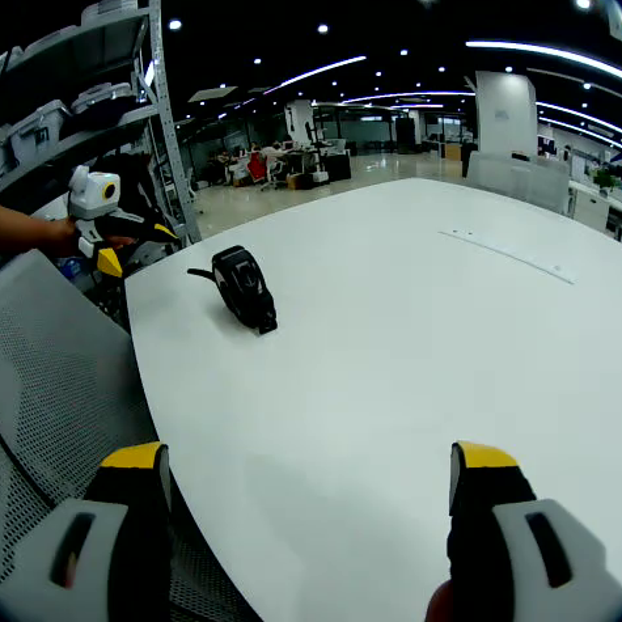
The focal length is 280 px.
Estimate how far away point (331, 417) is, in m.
0.22
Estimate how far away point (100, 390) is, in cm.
21.5
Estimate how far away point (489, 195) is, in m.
0.78
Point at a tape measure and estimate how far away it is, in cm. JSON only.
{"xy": [244, 284], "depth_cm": 30.4}
